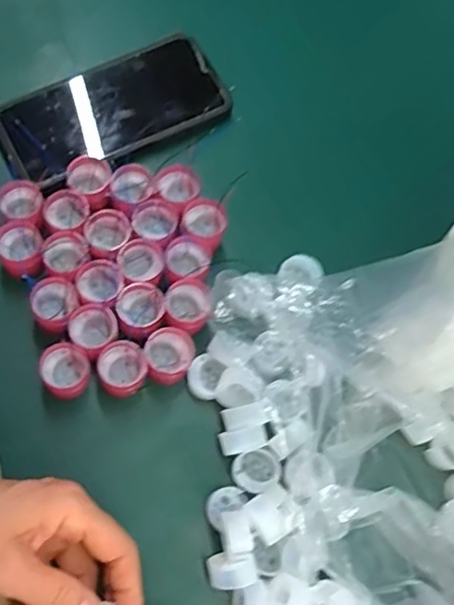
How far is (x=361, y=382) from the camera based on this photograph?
37.4cm

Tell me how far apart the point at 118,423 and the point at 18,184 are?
0.172 meters

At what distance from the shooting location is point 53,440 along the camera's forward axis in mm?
376

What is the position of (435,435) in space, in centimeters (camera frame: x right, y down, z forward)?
(12.0, 8.1, 38.2)

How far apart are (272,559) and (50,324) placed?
19.5 cm

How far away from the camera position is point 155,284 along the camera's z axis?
1.269 ft

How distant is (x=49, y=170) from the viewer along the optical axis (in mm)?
431

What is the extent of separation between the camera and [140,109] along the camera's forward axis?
457 millimetres

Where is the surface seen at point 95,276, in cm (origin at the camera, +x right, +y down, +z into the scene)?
(-8.6, -1.6, 38.9)

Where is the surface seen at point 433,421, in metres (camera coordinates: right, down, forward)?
(0.118, 0.073, 0.381)

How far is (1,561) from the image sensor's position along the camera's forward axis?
256 millimetres

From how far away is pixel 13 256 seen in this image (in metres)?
0.379

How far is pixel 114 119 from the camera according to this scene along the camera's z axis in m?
0.446

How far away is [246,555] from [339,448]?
0.279 ft

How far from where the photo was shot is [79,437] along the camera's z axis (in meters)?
0.378
